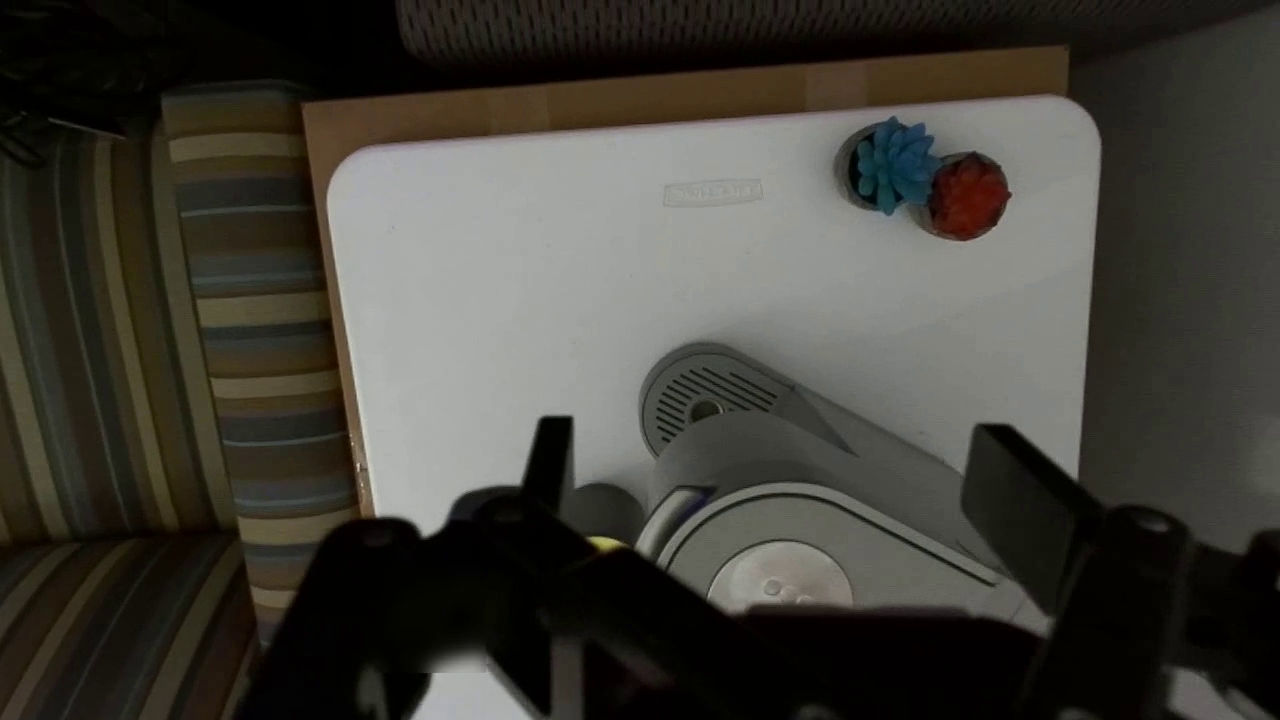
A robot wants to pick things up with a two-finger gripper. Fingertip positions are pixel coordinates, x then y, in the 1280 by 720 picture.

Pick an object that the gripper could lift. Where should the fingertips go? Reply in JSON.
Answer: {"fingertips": [[892, 235], [932, 111]]}

